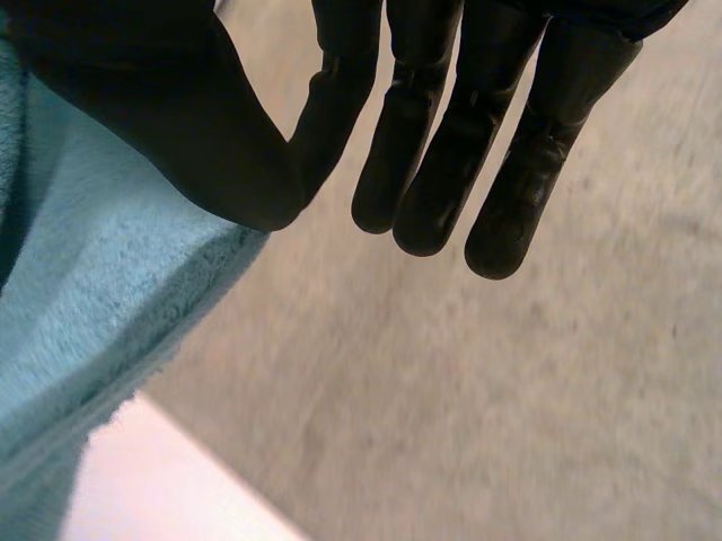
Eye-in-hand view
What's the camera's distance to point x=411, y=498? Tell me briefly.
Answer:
Close to 544 millimeters.
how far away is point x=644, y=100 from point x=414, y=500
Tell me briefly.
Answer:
approx 576 millimeters
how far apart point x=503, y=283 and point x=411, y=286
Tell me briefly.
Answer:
Approximately 120 millimeters.
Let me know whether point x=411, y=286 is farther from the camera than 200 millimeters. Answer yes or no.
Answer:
yes
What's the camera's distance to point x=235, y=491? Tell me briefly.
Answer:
Around 596 millimeters.
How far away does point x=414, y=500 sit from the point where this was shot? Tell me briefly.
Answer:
Looks like 542 millimeters.
